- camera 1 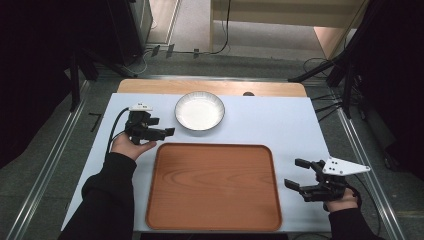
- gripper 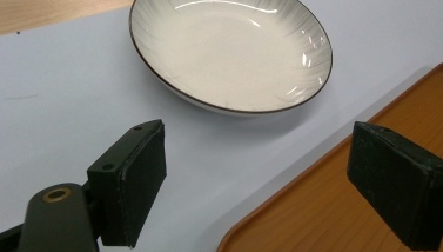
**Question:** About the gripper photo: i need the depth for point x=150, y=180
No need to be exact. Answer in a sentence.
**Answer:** The camera is separated from point x=150, y=180 by 9 cm.

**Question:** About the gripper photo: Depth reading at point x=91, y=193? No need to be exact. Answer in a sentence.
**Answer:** The distance from the camera to point x=91, y=193 comes out to 7 cm.

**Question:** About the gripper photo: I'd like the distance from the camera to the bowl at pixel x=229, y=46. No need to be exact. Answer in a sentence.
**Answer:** The distance from the camera to the bowl at pixel x=229, y=46 comes out to 25 cm.

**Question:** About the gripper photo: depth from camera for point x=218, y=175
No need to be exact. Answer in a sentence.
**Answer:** By my estimate, point x=218, y=175 is 19 cm from the camera.

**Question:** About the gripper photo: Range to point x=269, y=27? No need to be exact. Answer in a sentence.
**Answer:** Point x=269, y=27 has a depth from the camera of 27 cm.

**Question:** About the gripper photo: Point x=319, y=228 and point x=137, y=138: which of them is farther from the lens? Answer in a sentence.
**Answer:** For point x=319, y=228 versus point x=137, y=138, the deeper object is point x=319, y=228.

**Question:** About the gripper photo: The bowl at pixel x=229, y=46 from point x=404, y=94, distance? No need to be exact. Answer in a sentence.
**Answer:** As the crow flies, the bowl at pixel x=229, y=46 to point x=404, y=94 is 19 cm.

